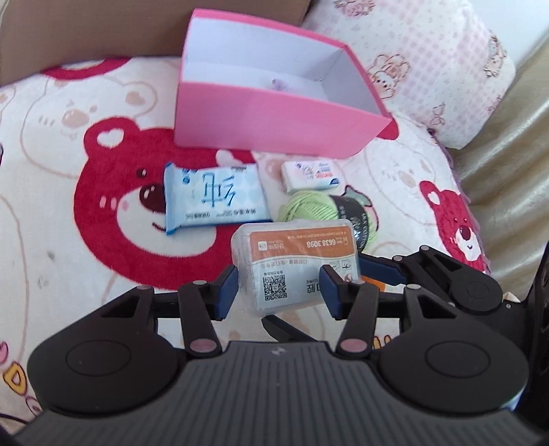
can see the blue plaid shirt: No
